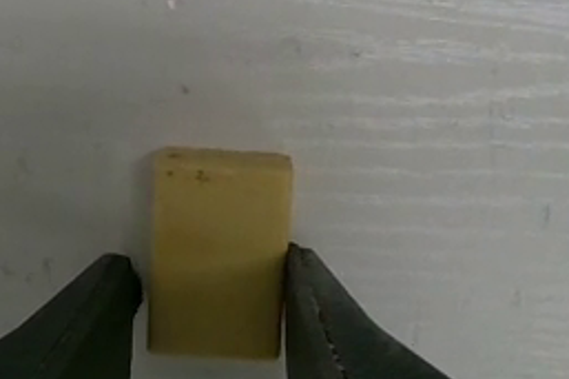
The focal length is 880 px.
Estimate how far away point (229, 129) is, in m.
0.145
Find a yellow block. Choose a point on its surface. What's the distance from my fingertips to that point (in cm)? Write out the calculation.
Where the fingertips would meet: pixel (207, 270), depth: about 14.9 cm
Yellow block: pixel (222, 207), depth: about 13.8 cm
Forward = object depth - fingertip depth = 13.8 - 14.9 = -1.1 cm
Right of the fingertips: about 0.3 cm
Down from the fingertips: about -1.1 cm
Distance = sqrt(forward^2 + right^2 + down^2) = sqrt((-1.1)^2 + 0.3^2 + (-1.1)^2) = 1.6 cm
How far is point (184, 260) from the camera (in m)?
0.139
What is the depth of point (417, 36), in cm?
14.1
